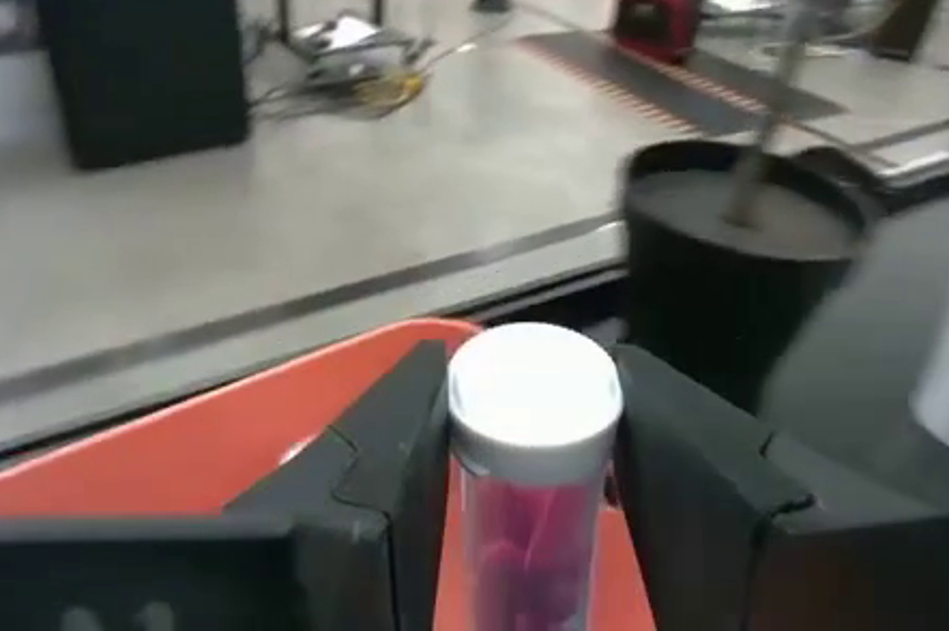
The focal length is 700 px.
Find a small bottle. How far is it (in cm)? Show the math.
Pixel: (535, 402)
Edge pixels: (464, 477), (604, 477)
Span in the image = 604 - 464 = 140 px
Actual span ≈ 1.9 cm
Distance = focal length · actual span / span in the image = 700 · 1.9 / 140 = 9.5 cm
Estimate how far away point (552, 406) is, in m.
0.097
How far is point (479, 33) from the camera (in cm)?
376.5
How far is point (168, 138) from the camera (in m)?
2.282
